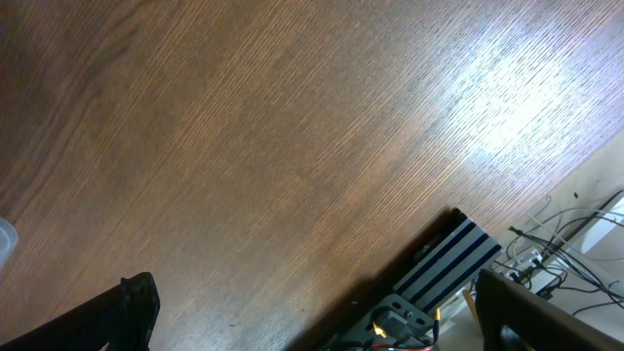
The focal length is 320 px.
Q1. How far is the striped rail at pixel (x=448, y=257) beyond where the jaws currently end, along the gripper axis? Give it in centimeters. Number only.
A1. 17.0

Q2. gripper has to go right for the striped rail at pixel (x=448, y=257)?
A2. yes

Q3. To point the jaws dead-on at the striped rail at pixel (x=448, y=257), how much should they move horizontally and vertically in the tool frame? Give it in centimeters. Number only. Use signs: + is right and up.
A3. (13.3, -12.7)

